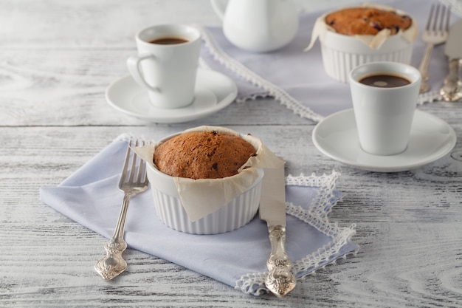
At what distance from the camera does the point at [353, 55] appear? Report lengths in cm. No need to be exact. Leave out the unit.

103

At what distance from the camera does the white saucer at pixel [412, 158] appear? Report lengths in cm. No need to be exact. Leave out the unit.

87

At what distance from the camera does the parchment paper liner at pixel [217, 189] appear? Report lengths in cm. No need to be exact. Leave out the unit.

75

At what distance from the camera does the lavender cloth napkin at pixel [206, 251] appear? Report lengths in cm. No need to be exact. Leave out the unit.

75

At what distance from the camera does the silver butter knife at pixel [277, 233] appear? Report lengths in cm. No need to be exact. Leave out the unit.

76

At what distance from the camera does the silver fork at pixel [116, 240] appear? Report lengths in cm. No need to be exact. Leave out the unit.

76

